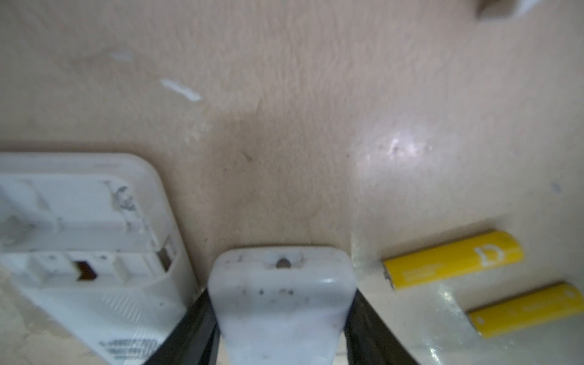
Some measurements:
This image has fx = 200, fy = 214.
Prompt: Measure the straight-line distance from the surface at (505, 194) to the surface at (495, 102). Round it.
Response: The surface at (495, 102) lies at a distance from the surface at (505, 194) of about 3 cm.

Prompt: What's the depth to the surface at (255, 220)? Round it.
Response: The surface at (255, 220) is at a depth of 7 cm.

Prompt: What is the depth value of the surface at (495, 102)? Round it.
Response: Looking through the camera, the surface at (495, 102) is about 5 cm away.

Prompt: Work out how far the surface at (391, 189) is from the surface at (389, 307). Round it.
Response: The segment joining the surface at (391, 189) and the surface at (389, 307) has a length of 7 cm.

Prompt: Is the camera more than 10 cm away from the surface at (189, 195)? Reply YES or NO.
Response: NO

Prompt: how far between the surface at (189, 341) and the surface at (189, 195)
Round it.
Response: distance from the surface at (189, 341) to the surface at (189, 195) is roughly 5 cm

Prompt: Need depth of the surface at (389, 307) from the camera. Round it.
Response: In camera coordinates, the surface at (389, 307) has a depth of 10 cm.

